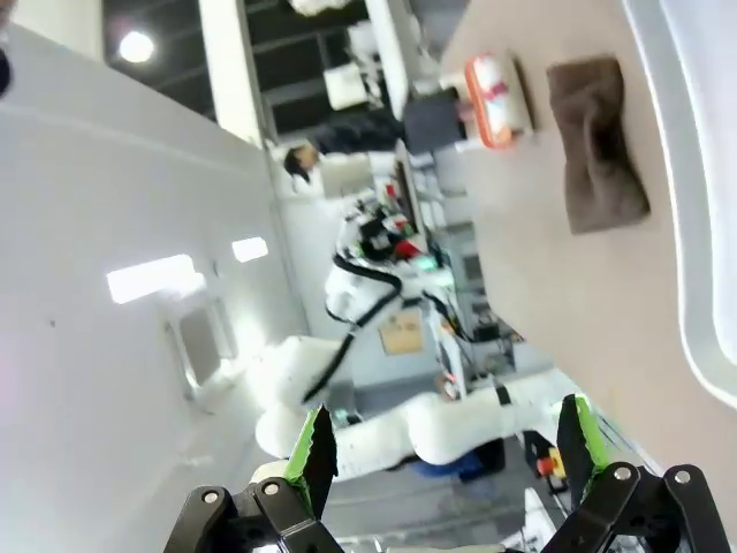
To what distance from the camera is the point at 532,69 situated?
0.435 metres

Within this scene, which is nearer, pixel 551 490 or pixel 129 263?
pixel 551 490

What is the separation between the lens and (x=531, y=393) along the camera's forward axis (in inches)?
31.85

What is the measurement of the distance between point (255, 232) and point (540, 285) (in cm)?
436.7

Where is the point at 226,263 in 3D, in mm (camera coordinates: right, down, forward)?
(-1249, -239, 3715)

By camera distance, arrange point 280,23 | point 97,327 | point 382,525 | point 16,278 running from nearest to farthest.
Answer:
point 16,278
point 97,327
point 382,525
point 280,23

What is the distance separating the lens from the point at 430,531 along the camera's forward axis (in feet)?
10.489

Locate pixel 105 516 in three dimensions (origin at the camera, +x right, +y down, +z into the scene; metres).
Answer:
(-1.189, 1.051, 1.485)

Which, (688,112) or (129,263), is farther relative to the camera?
(129,263)

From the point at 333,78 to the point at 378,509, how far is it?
15.017ft

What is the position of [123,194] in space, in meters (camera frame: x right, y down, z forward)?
(-1.493, -0.595, 2.297)

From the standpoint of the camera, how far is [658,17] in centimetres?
18.9

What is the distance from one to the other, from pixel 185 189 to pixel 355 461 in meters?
2.996

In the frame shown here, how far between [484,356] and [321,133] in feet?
5.310

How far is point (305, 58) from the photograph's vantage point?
5.093m

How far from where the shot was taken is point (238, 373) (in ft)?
11.078

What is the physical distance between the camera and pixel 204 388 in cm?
278.6

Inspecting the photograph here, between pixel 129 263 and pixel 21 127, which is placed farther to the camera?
pixel 129 263

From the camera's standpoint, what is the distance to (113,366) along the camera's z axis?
6.229 ft

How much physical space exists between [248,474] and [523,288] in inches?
117.07

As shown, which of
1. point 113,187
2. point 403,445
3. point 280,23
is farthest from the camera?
point 280,23

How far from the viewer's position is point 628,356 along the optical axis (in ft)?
1.230

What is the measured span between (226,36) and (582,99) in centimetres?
579.1
